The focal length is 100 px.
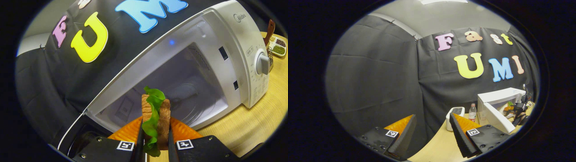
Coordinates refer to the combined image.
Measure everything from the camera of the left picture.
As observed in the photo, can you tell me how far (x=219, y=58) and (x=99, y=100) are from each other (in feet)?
0.718

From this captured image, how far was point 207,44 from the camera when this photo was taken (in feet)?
0.307

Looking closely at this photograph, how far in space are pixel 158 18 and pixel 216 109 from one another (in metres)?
0.503

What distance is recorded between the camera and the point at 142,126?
99 millimetres

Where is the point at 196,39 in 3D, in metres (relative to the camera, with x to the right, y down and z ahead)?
(0.065, -0.059, 0.094)

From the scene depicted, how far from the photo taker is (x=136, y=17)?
0.392 meters

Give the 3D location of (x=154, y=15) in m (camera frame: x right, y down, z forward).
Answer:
(0.043, -0.381, 0.377)

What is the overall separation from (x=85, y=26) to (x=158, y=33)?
19.35 inches

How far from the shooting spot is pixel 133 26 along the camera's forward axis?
414 millimetres

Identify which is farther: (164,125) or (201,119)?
(201,119)

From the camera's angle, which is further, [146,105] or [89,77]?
[89,77]

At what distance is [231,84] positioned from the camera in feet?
0.372

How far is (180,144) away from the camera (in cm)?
5.9

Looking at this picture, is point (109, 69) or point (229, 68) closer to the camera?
point (229, 68)

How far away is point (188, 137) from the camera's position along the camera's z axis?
73 mm

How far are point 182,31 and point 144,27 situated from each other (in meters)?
0.399

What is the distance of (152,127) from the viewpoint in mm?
99

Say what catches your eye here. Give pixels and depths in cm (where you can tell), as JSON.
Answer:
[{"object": "wooden table", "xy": [259, 122]}, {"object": "spice tray", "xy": [279, 46]}, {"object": "sandwich", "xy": [156, 118], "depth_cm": 10.5}, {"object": "white microwave", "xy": [230, 46]}, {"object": "open microwave oven", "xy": [230, 57]}]
